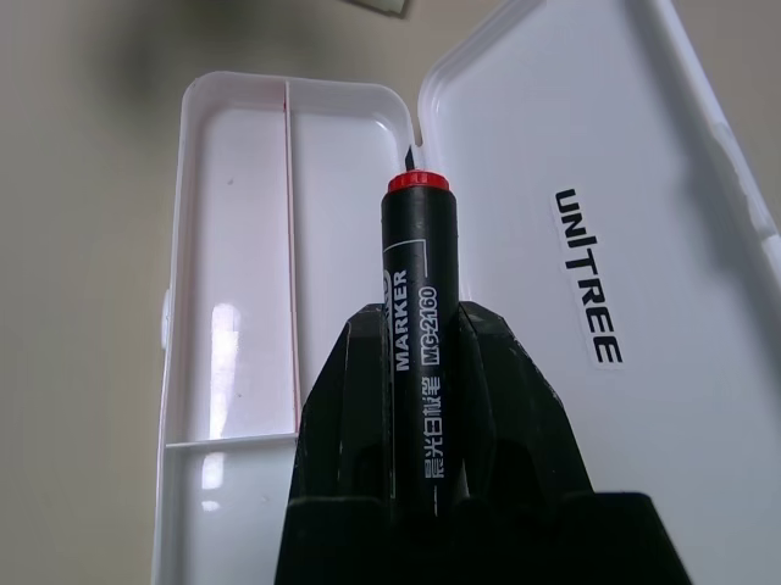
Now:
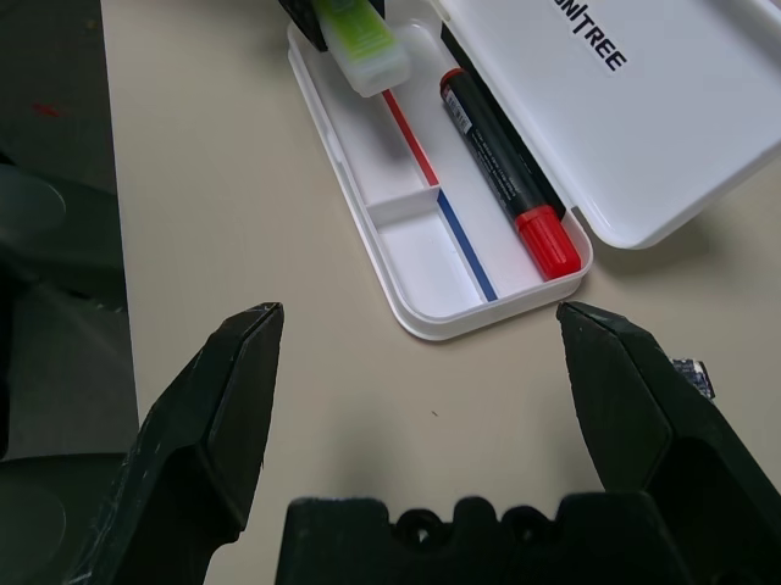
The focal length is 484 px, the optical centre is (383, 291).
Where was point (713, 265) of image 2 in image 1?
out of view
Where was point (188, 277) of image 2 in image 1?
out of view
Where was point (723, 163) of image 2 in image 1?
out of view
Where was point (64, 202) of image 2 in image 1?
out of view
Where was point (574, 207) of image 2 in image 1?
hidden
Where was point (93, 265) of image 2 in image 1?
out of view
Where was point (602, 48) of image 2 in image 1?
[595, 317]
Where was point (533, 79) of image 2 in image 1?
[494, 296]
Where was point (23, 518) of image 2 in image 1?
out of view
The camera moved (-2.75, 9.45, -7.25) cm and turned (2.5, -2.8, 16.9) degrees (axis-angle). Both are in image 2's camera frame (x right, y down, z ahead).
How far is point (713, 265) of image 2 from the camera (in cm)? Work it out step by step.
In image 1: out of view, so can't triangulate
Depth ~ 21.4 cm
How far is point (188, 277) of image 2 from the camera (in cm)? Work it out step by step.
In image 1: out of view, so can't triangulate
Depth ~ 20.0 cm
